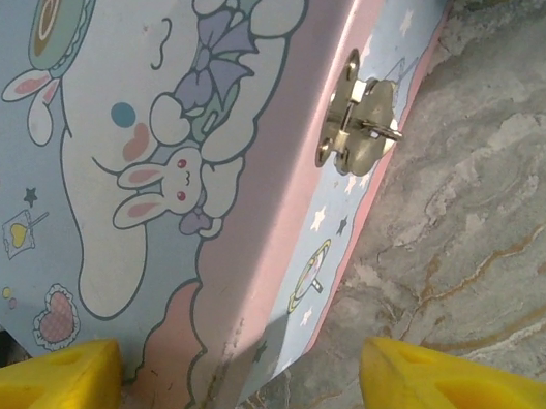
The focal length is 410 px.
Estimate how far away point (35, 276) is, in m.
0.110
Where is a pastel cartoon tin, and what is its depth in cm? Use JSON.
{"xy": [156, 136], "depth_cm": 8.7}
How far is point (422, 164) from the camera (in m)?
0.127
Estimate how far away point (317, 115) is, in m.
0.070
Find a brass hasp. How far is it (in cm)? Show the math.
Position in the image: (358, 126)
Edges: (348, 174), (378, 79)
Size in pixels = sqrt((378 - 348)^2 + (174 - 79)^2) = 100 px
Real size: about 2.1 cm
Distance = focal length * real size / size in pixels = 410 * 2.1 / 100 = 8.6 cm
